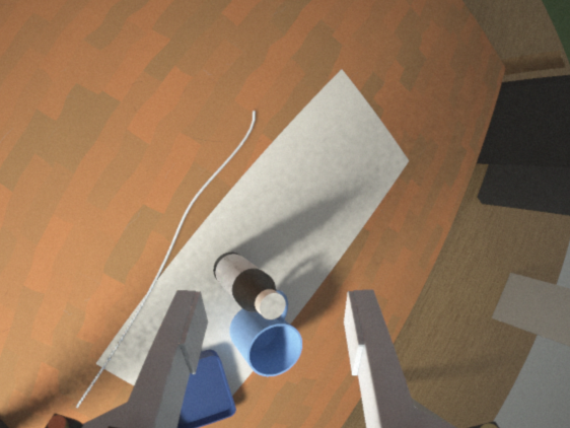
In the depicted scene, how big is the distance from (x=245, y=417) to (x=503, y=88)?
61.35 inches

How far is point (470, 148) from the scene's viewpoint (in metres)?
0.710

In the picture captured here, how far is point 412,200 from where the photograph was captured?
0.632 m

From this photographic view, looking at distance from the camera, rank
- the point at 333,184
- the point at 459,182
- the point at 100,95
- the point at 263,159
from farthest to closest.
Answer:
the point at 459,182, the point at 333,184, the point at 263,159, the point at 100,95

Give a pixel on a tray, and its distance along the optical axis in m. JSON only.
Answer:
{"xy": [206, 395], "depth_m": 0.479}

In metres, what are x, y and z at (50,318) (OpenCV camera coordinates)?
(-0.329, 0.143, 0.367)

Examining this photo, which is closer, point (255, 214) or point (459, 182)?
point (255, 214)

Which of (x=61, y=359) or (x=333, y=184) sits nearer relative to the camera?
(x=61, y=359)

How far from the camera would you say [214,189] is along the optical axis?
1.503 feet

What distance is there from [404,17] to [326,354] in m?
0.695

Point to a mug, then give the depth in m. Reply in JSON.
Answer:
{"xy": [269, 345], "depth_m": 0.515}

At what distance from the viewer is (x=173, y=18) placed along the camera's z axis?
15.72 inches

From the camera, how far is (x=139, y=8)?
1.231 ft

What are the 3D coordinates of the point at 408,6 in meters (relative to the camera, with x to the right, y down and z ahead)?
(0.259, -0.447, 0.583)

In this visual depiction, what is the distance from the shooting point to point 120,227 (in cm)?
40.6

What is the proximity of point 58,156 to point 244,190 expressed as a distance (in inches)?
10.54

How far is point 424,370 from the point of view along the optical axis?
2.145m

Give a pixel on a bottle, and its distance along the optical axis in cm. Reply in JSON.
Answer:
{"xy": [248, 285], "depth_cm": 36.4}

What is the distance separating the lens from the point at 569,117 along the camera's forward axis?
3.411ft

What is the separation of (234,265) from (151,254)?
11.9cm
